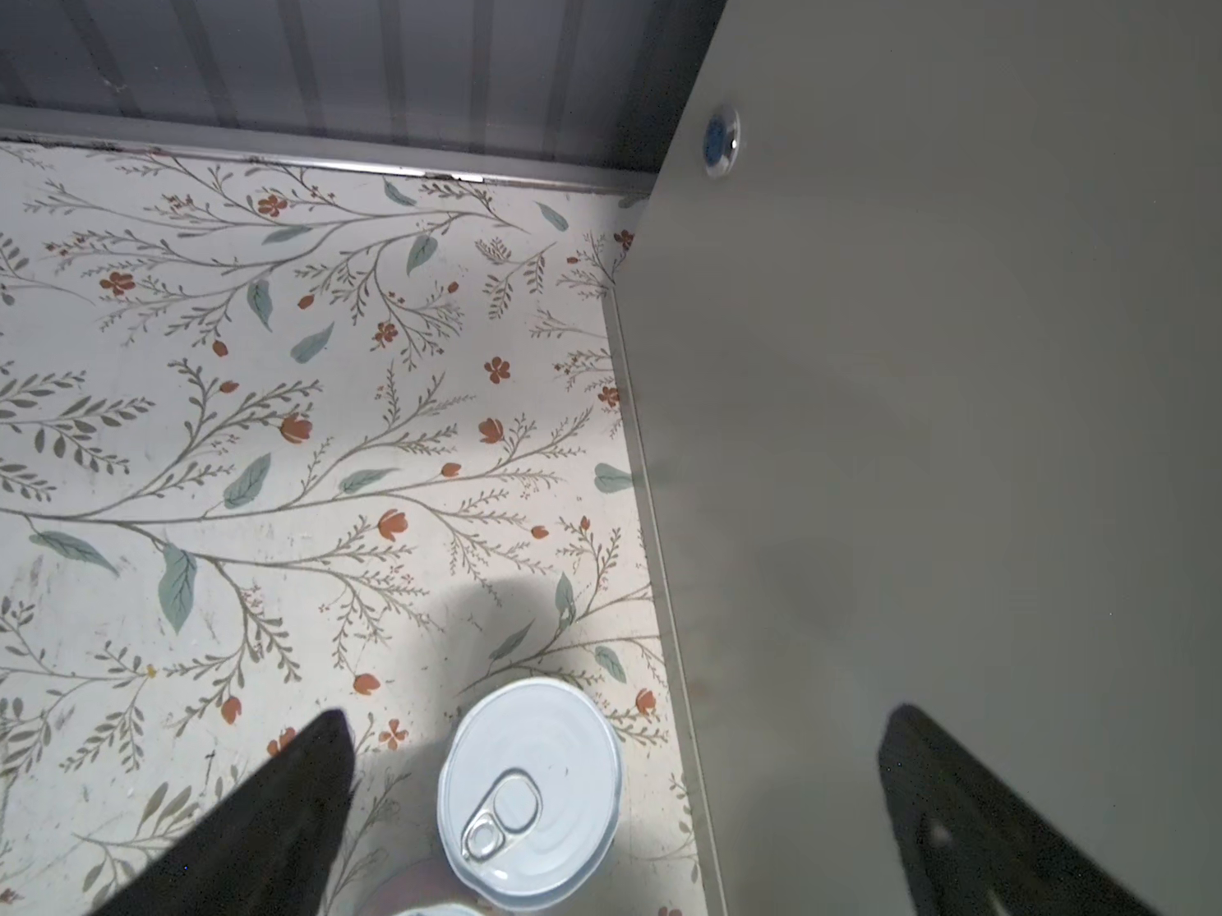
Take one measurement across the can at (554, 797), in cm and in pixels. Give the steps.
Actual size ≈ 7.3 cm
Edge pixels: (439, 785), (619, 804)
Apparent size = sqrt((619 - 439)^2 + (804 - 785)^2) = 181 px
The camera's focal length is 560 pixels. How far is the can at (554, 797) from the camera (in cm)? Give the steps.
Distance = focal length * actual size / apparent size = 560 * 7.3 / 181 = 22.6 cm
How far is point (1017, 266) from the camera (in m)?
0.120
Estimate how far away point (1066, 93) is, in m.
0.108
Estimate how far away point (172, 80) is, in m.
0.358
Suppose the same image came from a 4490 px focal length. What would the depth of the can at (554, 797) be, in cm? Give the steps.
Distance = focal length * actual size / apparent size = 4490 * 7.3 / 181 = 181.1 cm
